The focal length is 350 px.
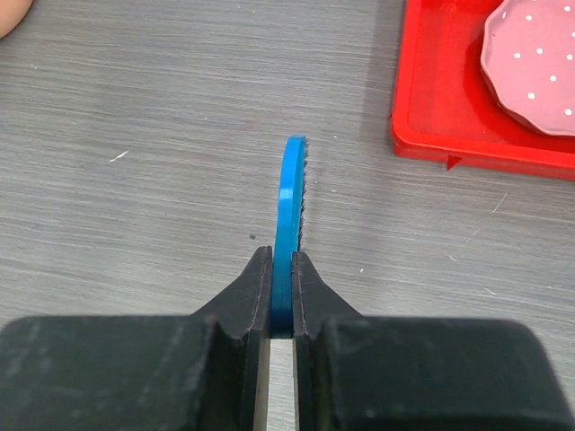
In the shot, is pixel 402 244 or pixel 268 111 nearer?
pixel 402 244

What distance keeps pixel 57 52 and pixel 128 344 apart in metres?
0.55

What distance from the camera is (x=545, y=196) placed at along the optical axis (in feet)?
1.22

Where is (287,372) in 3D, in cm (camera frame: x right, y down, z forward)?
(-0.1, 15.9, 35.4)

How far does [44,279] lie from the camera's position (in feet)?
1.28

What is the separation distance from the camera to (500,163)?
35.3cm

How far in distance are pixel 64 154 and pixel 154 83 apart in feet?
0.45

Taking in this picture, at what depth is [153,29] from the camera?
446mm

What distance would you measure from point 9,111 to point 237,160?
0.30 meters

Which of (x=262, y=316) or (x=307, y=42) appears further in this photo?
(x=307, y=42)

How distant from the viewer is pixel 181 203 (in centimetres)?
39.7

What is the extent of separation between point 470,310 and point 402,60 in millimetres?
256

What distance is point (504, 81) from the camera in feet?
1.26

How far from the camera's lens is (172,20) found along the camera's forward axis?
447 mm

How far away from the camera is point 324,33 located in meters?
0.43

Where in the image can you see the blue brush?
[289,198]

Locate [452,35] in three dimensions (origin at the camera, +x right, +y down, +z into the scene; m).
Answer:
(0.195, -0.214, 0.415)

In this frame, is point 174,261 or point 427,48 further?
point 427,48
